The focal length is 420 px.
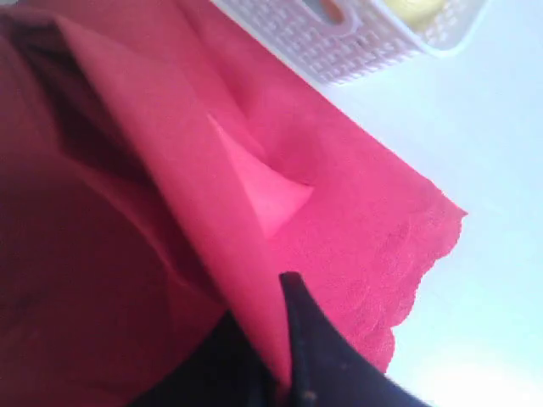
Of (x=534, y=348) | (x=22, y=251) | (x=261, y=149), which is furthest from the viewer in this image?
(x=534, y=348)

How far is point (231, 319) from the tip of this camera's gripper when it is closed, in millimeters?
33

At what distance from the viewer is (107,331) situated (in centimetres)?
20.1

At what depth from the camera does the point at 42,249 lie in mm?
195

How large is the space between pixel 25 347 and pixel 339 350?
17.4 centimetres

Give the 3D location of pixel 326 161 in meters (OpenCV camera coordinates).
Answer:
(0.033, -0.014, 0.242)

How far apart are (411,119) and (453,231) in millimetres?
78

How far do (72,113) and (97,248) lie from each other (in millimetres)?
65

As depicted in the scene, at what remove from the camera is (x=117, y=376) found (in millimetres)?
201

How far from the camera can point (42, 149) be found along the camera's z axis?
0.194m

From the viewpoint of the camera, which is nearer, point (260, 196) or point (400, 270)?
point (260, 196)

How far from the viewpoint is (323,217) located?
242 millimetres

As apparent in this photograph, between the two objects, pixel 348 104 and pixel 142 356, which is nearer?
pixel 142 356

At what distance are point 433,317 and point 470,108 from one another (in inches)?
5.74

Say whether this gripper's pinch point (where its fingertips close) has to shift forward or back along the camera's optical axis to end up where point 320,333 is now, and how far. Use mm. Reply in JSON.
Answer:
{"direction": "back", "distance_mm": 36}

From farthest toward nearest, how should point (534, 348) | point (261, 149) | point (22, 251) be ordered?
1. point (534, 348)
2. point (261, 149)
3. point (22, 251)

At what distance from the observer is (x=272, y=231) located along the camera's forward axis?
22.9 centimetres

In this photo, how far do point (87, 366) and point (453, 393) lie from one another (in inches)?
8.64

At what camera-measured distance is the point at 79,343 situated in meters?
0.198

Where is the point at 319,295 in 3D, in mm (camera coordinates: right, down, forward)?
(28, 61, 236)

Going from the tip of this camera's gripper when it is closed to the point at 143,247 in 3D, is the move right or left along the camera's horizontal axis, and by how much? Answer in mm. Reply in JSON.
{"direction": "left", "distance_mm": 63}

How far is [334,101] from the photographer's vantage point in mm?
260

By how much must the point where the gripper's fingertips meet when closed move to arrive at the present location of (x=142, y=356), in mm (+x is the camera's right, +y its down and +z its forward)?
(-63, 49, 84)

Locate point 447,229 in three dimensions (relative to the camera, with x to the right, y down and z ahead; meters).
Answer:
(0.115, 0.028, 0.272)

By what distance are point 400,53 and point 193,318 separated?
15.9 centimetres

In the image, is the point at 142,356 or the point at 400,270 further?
the point at 400,270

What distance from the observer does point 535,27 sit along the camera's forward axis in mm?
327
